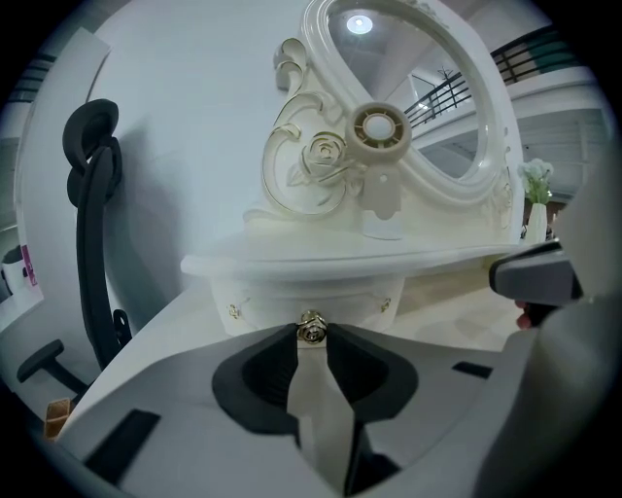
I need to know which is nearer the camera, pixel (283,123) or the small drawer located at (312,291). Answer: the small drawer located at (312,291)
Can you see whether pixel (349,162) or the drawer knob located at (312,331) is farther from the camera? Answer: pixel (349,162)
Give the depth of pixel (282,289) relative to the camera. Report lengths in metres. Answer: 0.103m
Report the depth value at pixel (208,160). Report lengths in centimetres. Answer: 19.7cm
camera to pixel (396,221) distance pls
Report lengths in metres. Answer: 0.137m
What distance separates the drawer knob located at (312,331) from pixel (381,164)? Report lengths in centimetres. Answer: 16.8cm
